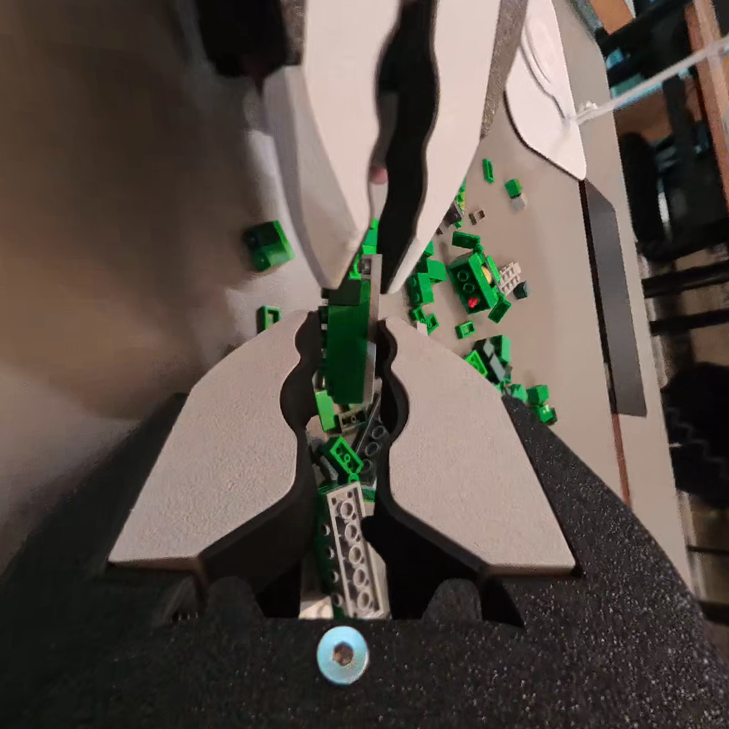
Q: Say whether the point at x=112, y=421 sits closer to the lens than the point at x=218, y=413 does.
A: No
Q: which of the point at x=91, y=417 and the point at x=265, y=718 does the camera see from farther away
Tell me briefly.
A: Farther: the point at x=91, y=417
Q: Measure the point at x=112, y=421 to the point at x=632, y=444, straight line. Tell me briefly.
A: roughly 463 millimeters
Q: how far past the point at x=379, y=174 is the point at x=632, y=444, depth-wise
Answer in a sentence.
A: The point at x=632, y=444 is 284 millimeters farther back.
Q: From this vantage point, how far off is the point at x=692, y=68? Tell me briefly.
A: Roughly 1699 millimeters.
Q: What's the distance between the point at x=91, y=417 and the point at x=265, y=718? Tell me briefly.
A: Roughly 103 millimeters in a straight line.
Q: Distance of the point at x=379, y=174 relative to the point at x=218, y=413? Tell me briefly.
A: 110 millimeters
